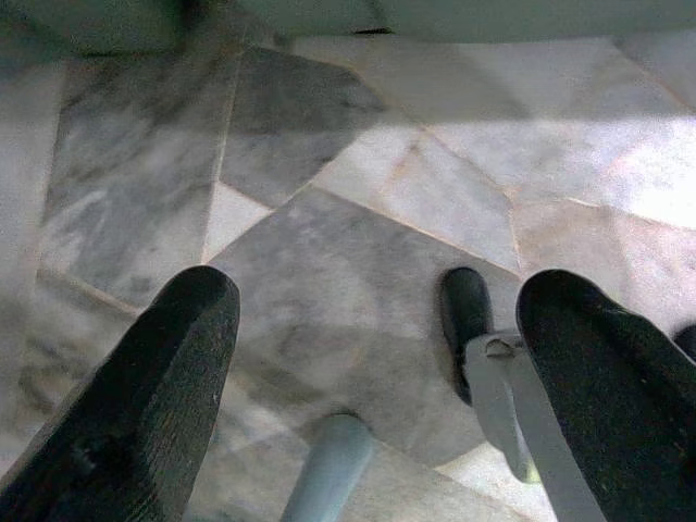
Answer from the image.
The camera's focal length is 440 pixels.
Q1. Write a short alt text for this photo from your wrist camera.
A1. Two dark gripper fingers point over a floor of irregular grey and white stone pieces.

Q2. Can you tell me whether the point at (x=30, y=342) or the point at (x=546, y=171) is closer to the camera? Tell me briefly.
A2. The point at (x=546, y=171) is in front.

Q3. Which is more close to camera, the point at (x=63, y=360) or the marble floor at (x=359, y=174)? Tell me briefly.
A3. It's the marble floor at (x=359, y=174).

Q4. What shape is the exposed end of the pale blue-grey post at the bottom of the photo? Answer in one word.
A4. Rounded

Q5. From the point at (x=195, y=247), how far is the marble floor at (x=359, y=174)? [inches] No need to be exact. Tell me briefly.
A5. I'd say 11 inches.

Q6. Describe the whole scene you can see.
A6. You are looking down at a floor made of irregular grey, white and slightly pinkish stone pieces, with your two dark gripper fingers reaching in from the lower corners. A pale blue-grey post stands near the bottom, and a black and grey object is partly hidden beside the right finger. A greenish surface runs along the top, and bright light falls on the floor at the right.

